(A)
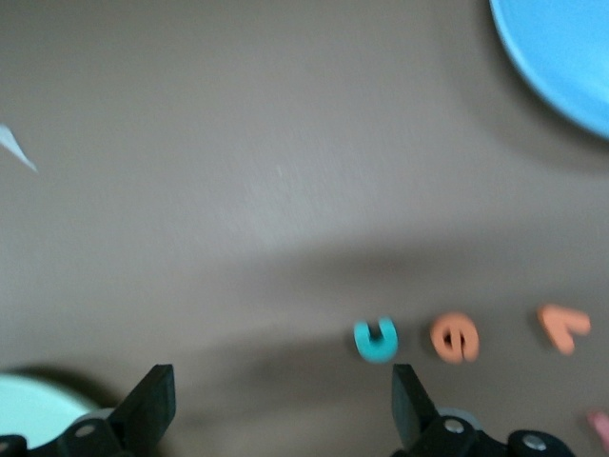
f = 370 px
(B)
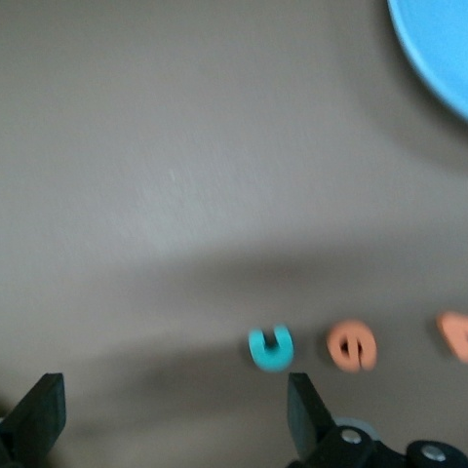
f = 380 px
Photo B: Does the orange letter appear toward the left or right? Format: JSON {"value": "right"}
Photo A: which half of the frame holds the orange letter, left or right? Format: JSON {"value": "right"}
